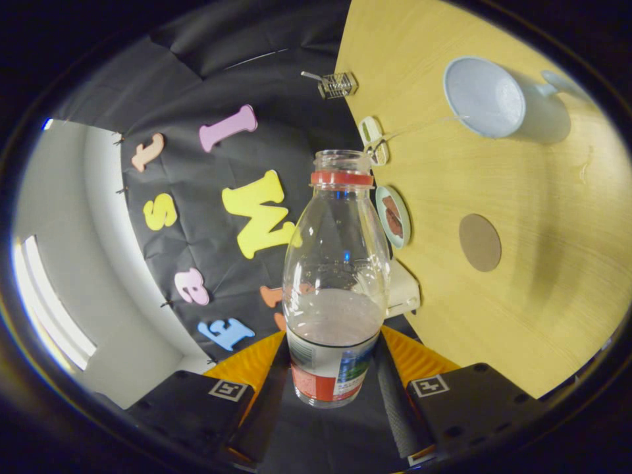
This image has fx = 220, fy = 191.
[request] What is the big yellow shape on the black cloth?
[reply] A letter, M or W
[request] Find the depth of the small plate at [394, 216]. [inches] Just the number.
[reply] 23
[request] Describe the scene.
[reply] A gripper with black and orange fingers holds a clear plastic bottle with a red ring at its neck. To the right is a light wooden table with a pale blue mug, a round brown disc and a small plate. Colorful letters are fixed to a black cloth on the left, with a bright ceiling light beyond it.
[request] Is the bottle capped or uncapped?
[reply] Uncapped
